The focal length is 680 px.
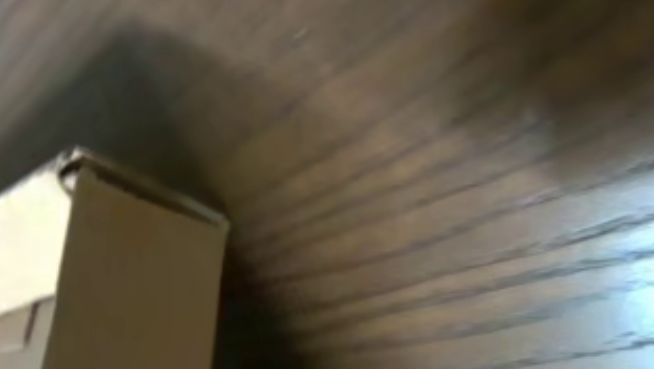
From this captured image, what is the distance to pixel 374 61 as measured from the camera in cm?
12.2

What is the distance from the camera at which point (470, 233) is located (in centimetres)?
12.7

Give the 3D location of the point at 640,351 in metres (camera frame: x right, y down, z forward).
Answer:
(0.056, 0.030, 0.117)

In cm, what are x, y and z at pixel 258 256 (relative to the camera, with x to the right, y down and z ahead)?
(-1.6, 1.8, 16.6)

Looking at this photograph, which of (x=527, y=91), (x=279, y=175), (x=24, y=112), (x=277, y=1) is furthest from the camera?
(x=24, y=112)

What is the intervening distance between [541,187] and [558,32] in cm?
2.7

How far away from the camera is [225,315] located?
18.6 centimetres

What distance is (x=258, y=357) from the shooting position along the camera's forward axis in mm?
186

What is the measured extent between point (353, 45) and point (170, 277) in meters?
0.065

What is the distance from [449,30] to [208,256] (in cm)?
7.8

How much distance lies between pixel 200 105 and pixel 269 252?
38mm

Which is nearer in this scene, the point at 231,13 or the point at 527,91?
the point at 527,91

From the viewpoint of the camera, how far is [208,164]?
16.0 centimetres

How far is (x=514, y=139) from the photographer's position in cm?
11.3

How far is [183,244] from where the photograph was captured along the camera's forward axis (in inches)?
6.01

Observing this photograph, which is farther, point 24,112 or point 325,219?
point 24,112

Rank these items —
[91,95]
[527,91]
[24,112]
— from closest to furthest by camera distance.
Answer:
[527,91] < [91,95] < [24,112]

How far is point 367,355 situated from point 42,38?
113mm

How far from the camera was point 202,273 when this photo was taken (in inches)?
6.08

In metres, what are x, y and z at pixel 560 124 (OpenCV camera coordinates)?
(0.037, -0.009, 0.107)

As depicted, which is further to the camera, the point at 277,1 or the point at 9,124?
the point at 9,124

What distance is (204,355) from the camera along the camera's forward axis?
0.493ft

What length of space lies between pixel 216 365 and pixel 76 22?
102mm
